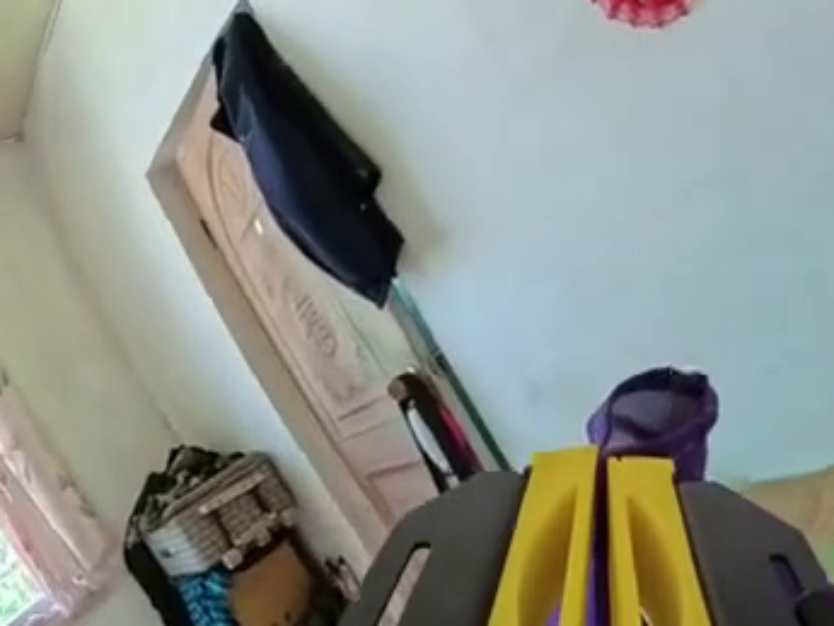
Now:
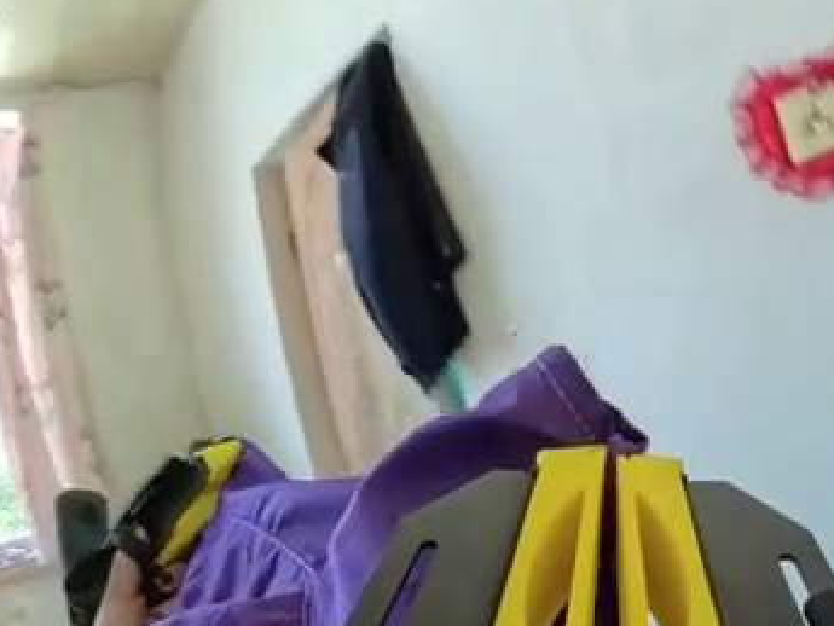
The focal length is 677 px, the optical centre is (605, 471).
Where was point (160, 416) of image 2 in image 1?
[127, 440]
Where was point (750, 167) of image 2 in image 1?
[606, 16]
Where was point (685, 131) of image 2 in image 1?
[543, 2]
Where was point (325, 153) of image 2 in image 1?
[221, 126]
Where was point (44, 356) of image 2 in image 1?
[2, 421]
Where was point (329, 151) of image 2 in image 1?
[225, 122]
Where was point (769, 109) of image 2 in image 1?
out of view
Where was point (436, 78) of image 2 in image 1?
[303, 27]
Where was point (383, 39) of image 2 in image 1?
[244, 10]
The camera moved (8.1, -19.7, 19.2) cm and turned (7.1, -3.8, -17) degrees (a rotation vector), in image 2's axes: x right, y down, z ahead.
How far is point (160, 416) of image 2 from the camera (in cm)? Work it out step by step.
Match in image 1: (127, 440)
Lens distortion: too large to triangulate
Depth ≈ 325.2 cm
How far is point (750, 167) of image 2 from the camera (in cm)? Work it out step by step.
Match in image 1: (606, 16)
Lens distortion: too large to triangulate
Depth ≈ 118.4 cm
